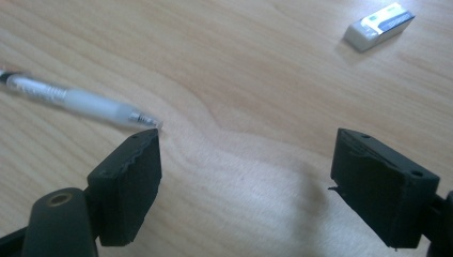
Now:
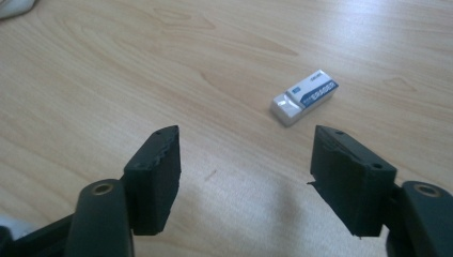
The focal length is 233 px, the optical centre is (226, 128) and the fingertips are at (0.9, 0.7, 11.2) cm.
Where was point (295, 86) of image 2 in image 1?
[372, 15]
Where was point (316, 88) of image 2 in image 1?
[392, 17]
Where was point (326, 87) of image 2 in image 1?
[402, 17]
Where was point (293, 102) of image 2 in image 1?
[370, 27]
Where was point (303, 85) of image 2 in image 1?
[380, 14]
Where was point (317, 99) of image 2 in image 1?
[394, 26]
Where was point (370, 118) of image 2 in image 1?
[443, 50]
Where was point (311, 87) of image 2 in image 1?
[387, 16]
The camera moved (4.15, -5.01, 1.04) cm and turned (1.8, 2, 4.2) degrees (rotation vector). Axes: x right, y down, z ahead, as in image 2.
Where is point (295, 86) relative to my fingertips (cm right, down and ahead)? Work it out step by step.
In image 1: (372, 15)
Lens distortion: small
Corrected for the turn = (372, 15) rotated by (-1.8, -2, -4.2) degrees = (351, 16)
Disparity in y = 16 - 86 = -70 px
Pixels from centre = 16 - 128 = -112 px
Depth = (focal length × move down - pixels from centre × move ahead) / disparity = (233 × (-5.01) - (-112) × 1.04) / (-70) = (-1167.33 - (-116.48)) / (-70) = -1050.85 / (-70) = 15.0 cm
Right of the camera = (x - centre x) × depth / focal length = (295 - 226) × 15.0 / 233 = 4.4 cm
Down from the camera = (y - centre y) × depth / focal length = (86 - 128) × 15.0 / 233 = -2.7 cm
From the fingertips = (right, down, depth) - fingertips = (4.4, -2.7, 15.0) - (0.9, 0.7, 11.2) = (3.5, -3.4, 3.8) cm
Would closing now pinch that exact spot? no
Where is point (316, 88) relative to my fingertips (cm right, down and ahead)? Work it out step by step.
In image 1: (392, 17)
Lens distortion: small
Corrected for the turn = (392, 17) rotated by (-1.8, -2, -4.2) degrees = (370, 17)
Disparity in y = 17 - 88 = -71 px
Pixels from centre = 17 - 128 = -111 px
Depth = (focal length × move down - pixels from centre × move ahead) / disparity = (233 × (-5.01) - (-111) × 1.04) / (-71) = (-1167.33 - (-115.44)) / (-71) = -1051.89 / (-71) = 14.8 cm
Right of the camera = (x - centre x) × depth / focal length = (316 - 226) × 14.8 / 233 = 5.7 cm
Down from the camera = (y - centre y) × depth / focal length = (88 - 128) × 14.8 / 233 = -2.5 cm
From the fingertips = (right, down, depth) - fingertips = (5.7, -2.5, 14.8) - (0.9, 0.7, 11.2) = (4.8, -3.2, 3.6) cm
Would closing now pinch that exact spot? no
